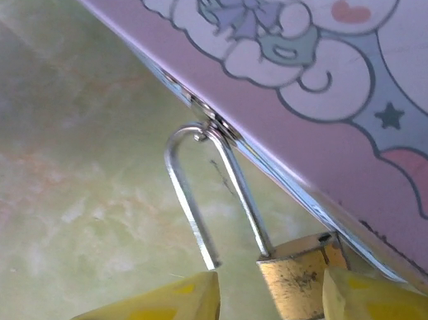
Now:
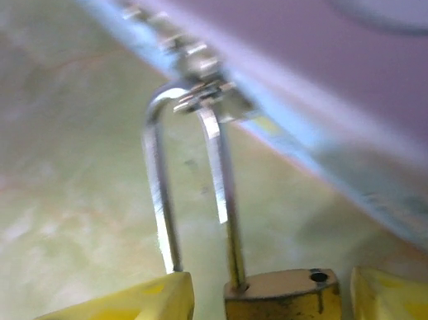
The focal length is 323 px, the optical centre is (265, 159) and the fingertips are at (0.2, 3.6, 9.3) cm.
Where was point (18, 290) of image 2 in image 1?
[74, 260]
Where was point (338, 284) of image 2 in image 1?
[336, 241]
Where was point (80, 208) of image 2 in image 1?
[123, 197]
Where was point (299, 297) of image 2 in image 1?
[307, 254]
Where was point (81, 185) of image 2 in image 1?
[124, 179]
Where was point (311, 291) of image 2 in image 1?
[316, 248]
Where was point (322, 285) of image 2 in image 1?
[324, 243]
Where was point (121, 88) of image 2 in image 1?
[156, 105]
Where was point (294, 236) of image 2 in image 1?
[292, 216]
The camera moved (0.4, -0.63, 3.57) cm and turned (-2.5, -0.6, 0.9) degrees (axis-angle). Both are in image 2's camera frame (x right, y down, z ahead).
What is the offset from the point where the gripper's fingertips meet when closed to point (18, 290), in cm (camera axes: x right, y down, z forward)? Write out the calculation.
Match in image 1: (74, 260)
Lens distortion: small
Without the rotation = (74, 260) rotated by (2.5, 0.6, -0.9) degrees = (82, 247)
Disparity in x = 82 - 18 = 64 px
Pixels from centre = 82 - 265 = -183 px
Depth = (focal length · move right - pixels from centre · move ahead) / disparity = (323 · 0.4 - (-183) · 3.57) / 64 = (129.2 - (-653.31)) / 64 = 782.51 / 64 = 12.2 cm
Right of the camera = (x - centre x) · depth / focal length = (18 - 265) · 12.2 / 323 = -9.3 cm
Down from the camera = (y - centre y) · depth / focal length = (290 - 159) · 12.2 / 323 = 4.9 cm
From the fingertips = (right, down, depth) - fingertips = (-9.3, 4.9, 12.2) - (0.2, 3.6, 9.3) = (-9.5, 1.3, 2.9) cm
Between the fingers? no
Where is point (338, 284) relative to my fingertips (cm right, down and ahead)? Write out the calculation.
Match in image 1: (336, 241)
Lens distortion: small
Without the rotation = (336, 241) rotated by (2.5, 0.6, -0.9) degrees = (340, 225)
Disparity in y = 225 - 284 = -59 px
Pixels from centre = 225 - 159 = 66 px
Depth = (focal length · move down - pixels from centre · move ahead) / disparity = (323 · (-0.63) - 66 · 3.57) / (-59) = (-203.49 - 235.62) / (-59) = -439.11 / (-59) = 7.4 cm
Right of the camera = (x - centre x) · depth / focal length = (338 - 265) · 7.4 / 323 = 1.7 cm
Down from the camera = (y - centre y) · depth / focal length = (284 - 159) · 7.4 / 323 = 2.9 cm
From the fingertips = (right, down, depth) - fingertips = (1.7, 2.9, 7.4) - (0.2, 3.6, 9.3) = (1.5, -0.7, -1.9) cm
Between the fingers? maybe
